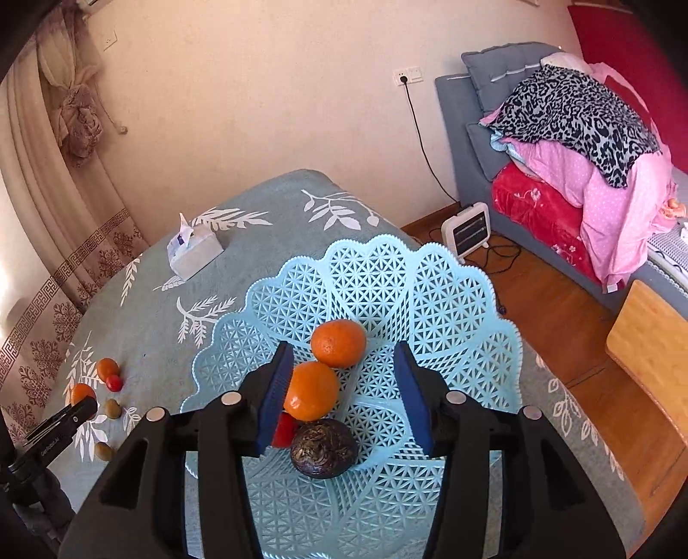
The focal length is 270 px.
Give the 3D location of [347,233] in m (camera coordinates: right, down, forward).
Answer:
(0.008, -0.060, 0.319)

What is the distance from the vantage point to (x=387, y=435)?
0.142 metres

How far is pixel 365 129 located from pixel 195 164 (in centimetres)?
81.6

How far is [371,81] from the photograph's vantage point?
3.296 feet

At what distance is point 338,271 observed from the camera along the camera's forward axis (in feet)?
0.712

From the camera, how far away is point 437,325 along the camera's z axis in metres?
0.166

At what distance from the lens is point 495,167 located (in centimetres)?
110.1

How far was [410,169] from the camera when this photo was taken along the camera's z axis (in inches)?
51.85

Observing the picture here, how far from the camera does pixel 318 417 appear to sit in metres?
0.146

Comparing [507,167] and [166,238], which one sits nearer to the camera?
[166,238]

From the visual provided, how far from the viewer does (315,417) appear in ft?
0.478

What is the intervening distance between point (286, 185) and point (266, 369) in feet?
1.658

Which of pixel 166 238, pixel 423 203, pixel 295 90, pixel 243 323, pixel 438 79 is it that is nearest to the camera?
pixel 243 323

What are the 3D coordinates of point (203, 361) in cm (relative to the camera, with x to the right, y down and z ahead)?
(-10.8, 6.2, 18.0)

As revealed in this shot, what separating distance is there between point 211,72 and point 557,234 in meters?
1.647

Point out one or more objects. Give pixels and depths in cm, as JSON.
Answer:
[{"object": "small red fruit", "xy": [286, 430], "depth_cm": 14.9}, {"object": "wrinkled dark purple fruit", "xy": [324, 448], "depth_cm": 12.9}]

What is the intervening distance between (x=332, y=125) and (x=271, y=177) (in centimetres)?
37.6

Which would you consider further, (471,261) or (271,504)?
(471,261)
